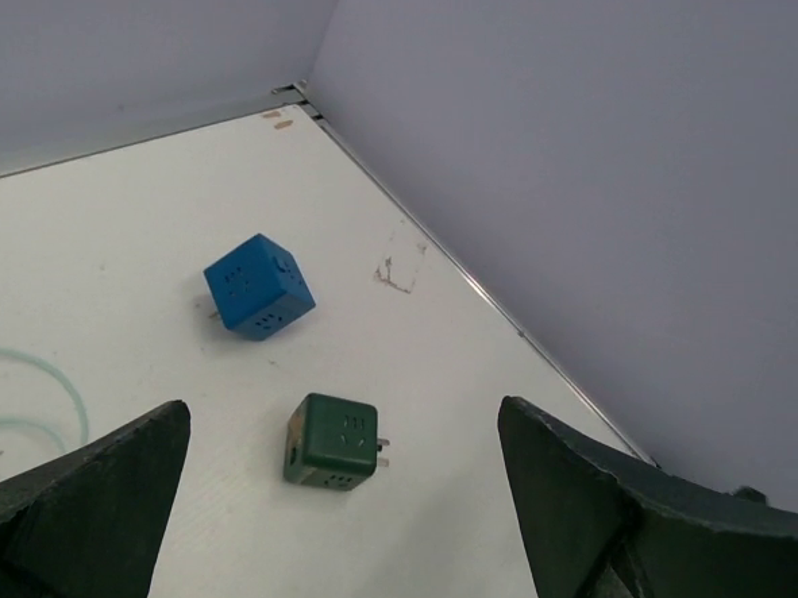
Q1. Does the blue plug located at (259, 289) appear somewhere other than left of the photo's centre?
A1. No

Q2. With the picture turned half a revolution, where would the gripper lie relative to the blue plug located at (259, 289), right or left?
A2. Left

